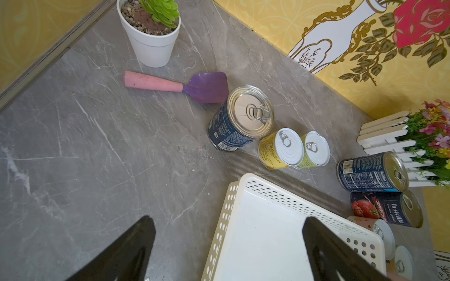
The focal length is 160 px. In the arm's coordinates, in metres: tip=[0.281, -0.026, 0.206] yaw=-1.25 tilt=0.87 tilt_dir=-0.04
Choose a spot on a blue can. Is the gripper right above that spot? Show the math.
Blue can: pixel (241, 122)
Spot straight below the gripper: (182, 204)
Gap right in the image ~ 0.066 m
Gap up in the image ~ 0.113 m
Image right, in the arm's axes = (cos(yaw), sin(yaw)) = (cos(-1.25), sin(-1.25)) = (0.315, -0.949)
Image up, in the arm's axes = (-sin(yaw), cos(yaw)) = (0.949, 0.315)
Move = gap right * image right + gap up * image up = 0.066 * (0.315, -0.949) + 0.113 * (0.949, 0.315) = (0.128, -0.027) m
New position = tip + move = (0.281, -0.026) + (0.128, -0.027) = (0.409, -0.053) m
Length of the move = sqrt(0.128**2 + (-0.027)**2) = 0.131 m
Lined up (within 0.02 m)? 0.131 >= 0.02, so no
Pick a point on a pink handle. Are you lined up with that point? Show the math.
Pink handle: pixel (135, 80)
Spot straight below the gripper: (182, 204)
Gap right in the image ~ -0.099 m
Gap up in the image ~ 0.189 m
Image right, in the arm's axes = (cos(yaw), sin(yaw)) = (cos(-1.25), sin(-1.25)) = (0.315, -0.949)
Image up, in the arm's axes = (-sin(yaw), cos(yaw)) = (0.949, 0.315)
Move = gap right * image right + gap up * image up = -0.099 * (0.315, -0.949) + 0.189 * (0.949, 0.315) = (0.148, 0.153) m
New position = tip + move = (0.281, -0.026) + (0.148, 0.153) = (0.429, 0.127) m
Length of the move = sqrt(0.148**2 + 0.153**2) = 0.213 m
Lined up (within 0.02 m)? 0.213 >= 0.02, so no
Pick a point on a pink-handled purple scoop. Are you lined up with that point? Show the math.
Pink-handled purple scoop: pixel (207, 88)
Spot straight below the gripper: (182, 204)
Gap right in the image ~ 0.032 m
Gap up in the image ~ 0.220 m
Image right, in the arm's axes = (cos(yaw), sin(yaw)) = (cos(-1.25), sin(-1.25)) = (0.315, -0.949)
Image up, in the arm's axes = (-sin(yaw), cos(yaw)) = (0.949, 0.315)
Move = gap right * image right + gap up * image up = 0.032 * (0.315, -0.949) + 0.220 * (0.949, 0.315) = (0.219, 0.039) m
New position = tip + move = (0.281, -0.026) + (0.219, 0.039) = (0.500, 0.013) m
Length of the move = sqrt(0.219**2 + 0.039**2) = 0.222 m
Lined up (within 0.02 m)? 0.222 >= 0.02, so no
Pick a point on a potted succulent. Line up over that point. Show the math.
Potted succulent: pixel (150, 20)
Spot straight below the gripper: (182, 204)
Gap right in the image ~ -0.083 m
Gap up in the image ~ 0.264 m
Image right, in the arm's axes = (cos(yaw), sin(yaw)) = (cos(-1.25), sin(-1.25)) = (0.315, -0.949)
Image up, in the arm's axes = (-sin(yaw), cos(yaw)) = (0.949, 0.315)
Move = gap right * image right + gap up * image up = -0.083 * (0.315, -0.949) + 0.264 * (0.949, 0.315) = (0.224, 0.162) m
New position = tip + move = (0.281, -0.026) + (0.224, 0.162) = (0.505, 0.136) m
Length of the move = sqrt(0.224**2 + 0.162**2) = 0.276 m
Lined up already (within 0.02 m)? 0.276 >= 0.02, so no
